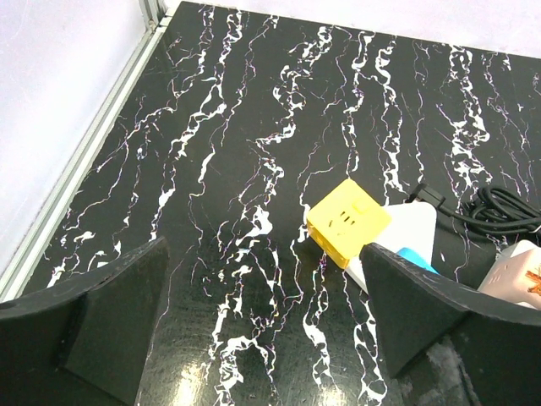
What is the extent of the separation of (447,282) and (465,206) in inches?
15.12

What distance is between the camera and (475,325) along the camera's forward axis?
6.9 centimetres

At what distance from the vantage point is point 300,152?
45.4cm

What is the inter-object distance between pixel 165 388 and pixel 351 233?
233 millimetres

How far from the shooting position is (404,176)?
17.43 inches

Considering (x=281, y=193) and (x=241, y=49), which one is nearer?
(x=281, y=193)

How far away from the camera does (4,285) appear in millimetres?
358

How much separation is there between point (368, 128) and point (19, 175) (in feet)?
1.52

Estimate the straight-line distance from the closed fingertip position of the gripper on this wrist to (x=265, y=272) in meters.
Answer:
0.23

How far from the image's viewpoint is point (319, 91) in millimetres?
510

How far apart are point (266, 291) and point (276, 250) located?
0.05 metres

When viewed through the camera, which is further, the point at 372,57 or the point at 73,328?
the point at 372,57

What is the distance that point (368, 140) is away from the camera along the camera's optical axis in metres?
0.47

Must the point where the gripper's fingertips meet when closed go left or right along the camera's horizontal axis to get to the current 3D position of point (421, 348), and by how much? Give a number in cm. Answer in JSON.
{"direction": "right", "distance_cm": 4.4}

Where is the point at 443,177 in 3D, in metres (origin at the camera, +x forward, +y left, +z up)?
(0.445, -0.233, 0.039)

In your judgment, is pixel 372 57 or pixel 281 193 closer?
pixel 281 193

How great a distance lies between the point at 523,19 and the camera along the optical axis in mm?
526

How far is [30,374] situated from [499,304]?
4.15 inches

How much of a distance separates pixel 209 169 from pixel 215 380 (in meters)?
0.25

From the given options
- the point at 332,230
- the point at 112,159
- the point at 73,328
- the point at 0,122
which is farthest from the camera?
the point at 112,159

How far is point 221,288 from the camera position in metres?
0.36

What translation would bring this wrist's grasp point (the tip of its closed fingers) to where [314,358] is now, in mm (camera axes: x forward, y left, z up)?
(185, -45, -136)

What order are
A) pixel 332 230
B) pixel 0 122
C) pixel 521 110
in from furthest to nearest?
pixel 521 110, pixel 0 122, pixel 332 230

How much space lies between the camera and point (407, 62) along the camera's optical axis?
0.55 metres

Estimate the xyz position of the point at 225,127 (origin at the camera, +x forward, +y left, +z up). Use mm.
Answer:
(469, 66, 112)

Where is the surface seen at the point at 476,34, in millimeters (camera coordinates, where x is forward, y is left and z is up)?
(559, -351, 295)

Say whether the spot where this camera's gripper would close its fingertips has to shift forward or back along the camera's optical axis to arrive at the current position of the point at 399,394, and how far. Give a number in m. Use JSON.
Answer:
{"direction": "back", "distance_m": 0.041}
